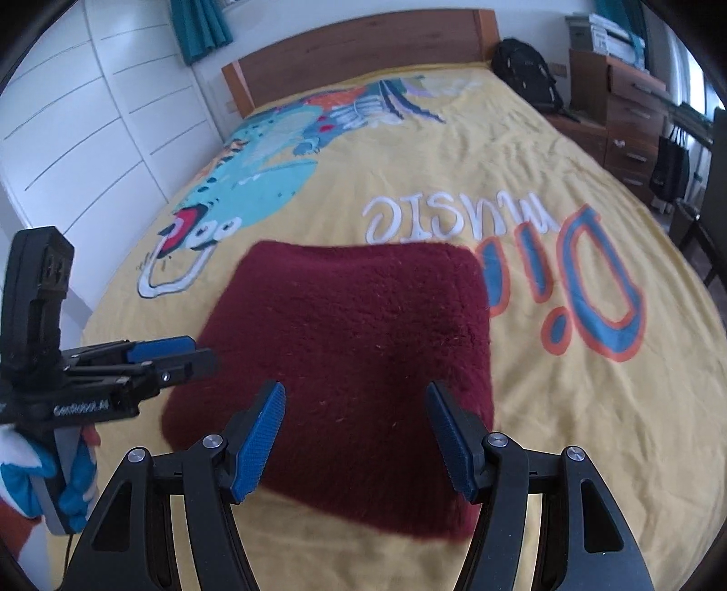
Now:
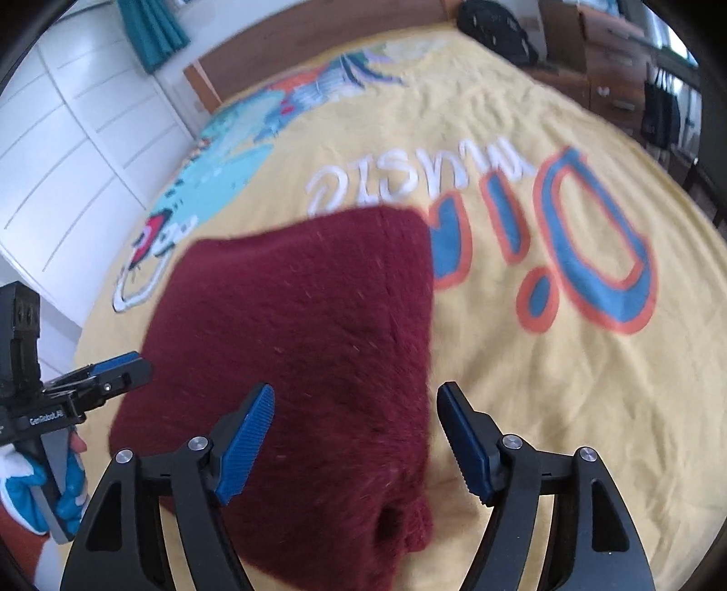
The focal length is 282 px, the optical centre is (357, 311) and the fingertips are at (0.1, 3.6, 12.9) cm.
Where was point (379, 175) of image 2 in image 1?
[430, 213]
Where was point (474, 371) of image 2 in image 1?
[510, 379]
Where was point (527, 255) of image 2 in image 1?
[550, 297]
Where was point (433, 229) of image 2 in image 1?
[482, 267]
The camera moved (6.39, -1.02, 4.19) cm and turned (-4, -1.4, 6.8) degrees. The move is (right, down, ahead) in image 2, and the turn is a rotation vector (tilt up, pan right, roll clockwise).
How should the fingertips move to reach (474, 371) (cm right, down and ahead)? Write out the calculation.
In image 1: (510, 379)
Lens distortion: too large to triangulate
Depth by eye: about 15.5 cm
Right of the camera: about 7.0 cm
Down from the camera: about 3.6 cm
From the fingertips = (right, down, depth) - fingertips = (7.0, 3.6, 15.5) - (0.1, 3.6, 12.9) = (6.9, 0.0, 2.6) cm
Would the fingertips close on that exact spot? no
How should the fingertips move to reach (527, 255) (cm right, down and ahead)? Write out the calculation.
In image 1: (550, 297)
Lens distortion: too large to triangulate
Depth by eye: about 17.8 cm
Right of the camera: about 12.6 cm
Down from the camera: about -4.1 cm
From the fingertips = (right, down, depth) - fingertips = (12.6, -4.1, 17.8) - (0.1, 3.6, 12.9) = (12.5, -7.7, 4.9) cm
Would the fingertips close on that exact spot? no
